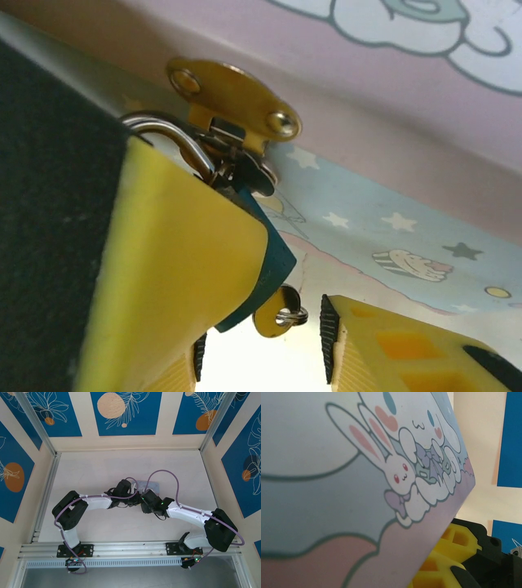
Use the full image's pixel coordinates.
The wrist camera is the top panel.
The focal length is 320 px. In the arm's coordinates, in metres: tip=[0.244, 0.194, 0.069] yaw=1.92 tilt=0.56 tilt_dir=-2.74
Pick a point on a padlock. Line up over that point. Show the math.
Padlock: at (273, 266)
Where the gripper would land: (264, 310)
Error right in the image: about 0.003 m
Error up in the image: about 0.016 m
Image right, in the arm's axes = (cos(yaw), sin(yaw)) = (cos(1.92), sin(1.92)) = (-0.342, 0.940)
Image up, in the arm's axes = (-sin(yaw), cos(yaw)) = (-0.940, -0.342)
Move = error right * image right + error up * image up = 0.003 * (-0.342, 0.940) + 0.016 * (-0.940, -0.342) = (-0.016, -0.003) m
Goal = tip + move = (0.244, 0.194) + (-0.016, -0.003) = (0.228, 0.191) m
Distance to move = sqrt((-0.016)^2 + (-0.003)^2) = 0.016 m
Lined up already (within 0.02 m)? 0.016 < 0.02, so yes
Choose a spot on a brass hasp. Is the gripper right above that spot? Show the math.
Brass hasp: at (232, 98)
Where the gripper would land: (264, 310)
Error right in the image: about -0.004 m
Error up in the image: about 0.046 m
Image right, in the arm's axes = (cos(yaw), sin(yaw)) = (cos(1.92), sin(1.92)) = (-0.342, 0.940)
Image up, in the arm's axes = (-sin(yaw), cos(yaw)) = (-0.940, -0.342)
Move = error right * image right + error up * image up = -0.004 * (-0.342, 0.940) + 0.046 * (-0.940, -0.342) = (-0.042, -0.019) m
Goal = tip + move = (0.244, 0.194) + (-0.042, -0.019) = (0.202, 0.175) m
Distance to move = sqrt((-0.042)^2 + (-0.019)^2) = 0.046 m
Lined up (within 0.02 m)? 0.046 >= 0.02, so no
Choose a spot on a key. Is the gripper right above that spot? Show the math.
Key: at (273, 317)
Where the gripper would land: (264, 310)
Error right in the image: about 0.003 m
Error up in the image: about 0.002 m
Image right, in the arm's axes = (cos(yaw), sin(yaw)) = (cos(1.92), sin(1.92)) = (-0.342, 0.940)
Image up, in the arm's axes = (-sin(yaw), cos(yaw)) = (-0.940, -0.342)
Move = error right * image right + error up * image up = 0.003 * (-0.342, 0.940) + 0.002 * (-0.940, -0.342) = (-0.003, 0.002) m
Goal = tip + move = (0.244, 0.194) + (-0.003, 0.002) = (0.241, 0.196) m
Distance to move = sqrt((-0.003)^2 + 0.002^2) = 0.004 m
Lined up (within 0.02 m)? 0.004 < 0.02, so yes
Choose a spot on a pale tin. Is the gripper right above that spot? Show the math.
Pale tin: at (391, 220)
Where the gripper would land: (264, 310)
Error right in the image: about 0.030 m
Error up in the image: about 0.026 m
Image right, in the arm's axes = (cos(yaw), sin(yaw)) = (cos(1.92), sin(1.92)) = (-0.342, 0.940)
Image up, in the arm's axes = (-sin(yaw), cos(yaw)) = (-0.940, -0.342)
Move = error right * image right + error up * image up = 0.030 * (-0.342, 0.940) + 0.026 * (-0.940, -0.342) = (-0.035, 0.019) m
Goal = tip + move = (0.244, 0.194) + (-0.035, 0.019) = (0.209, 0.213) m
Distance to move = sqrt((-0.035)^2 + 0.019^2) = 0.040 m
Lined up (within 0.02 m)? 0.040 >= 0.02, so no
